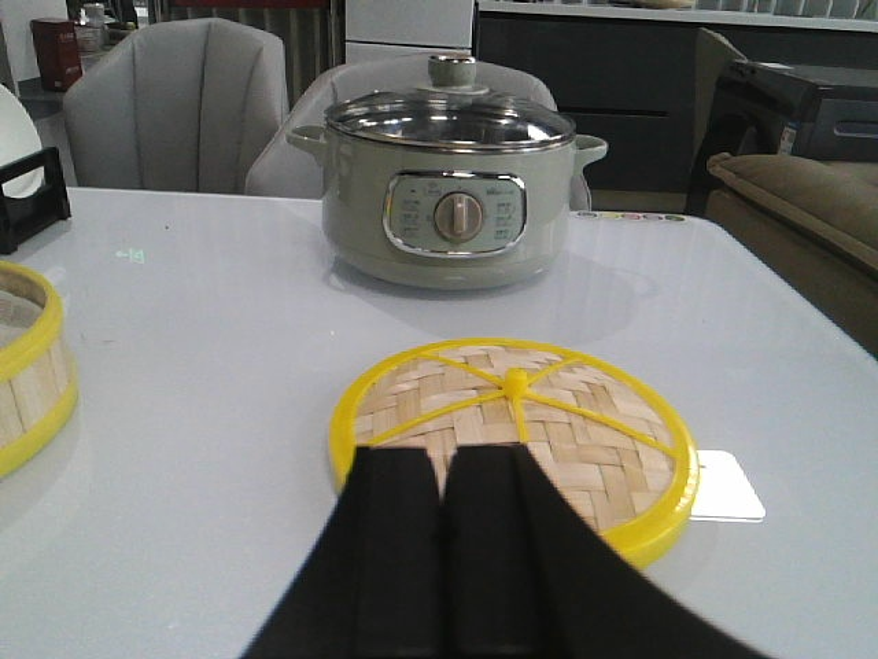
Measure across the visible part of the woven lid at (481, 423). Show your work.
Actual size ≈ 21.5 cm
Edges: (351, 387), (696, 483)
Apparent size = √((696 - 351)² + (483 - 387)²) = 358 px
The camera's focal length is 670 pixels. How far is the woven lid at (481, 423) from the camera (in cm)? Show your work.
Distance from the camera = focal length × actual size / apparent size = 670 × 21.5 / 358 = 40.2 cm
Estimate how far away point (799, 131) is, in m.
1.71
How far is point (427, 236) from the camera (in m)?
0.57
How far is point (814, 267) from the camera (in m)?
1.34
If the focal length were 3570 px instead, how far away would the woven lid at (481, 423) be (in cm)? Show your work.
Distance from the camera = focal length × actual size / apparent size = 3570 × 21.5 / 358 = 214.4 cm
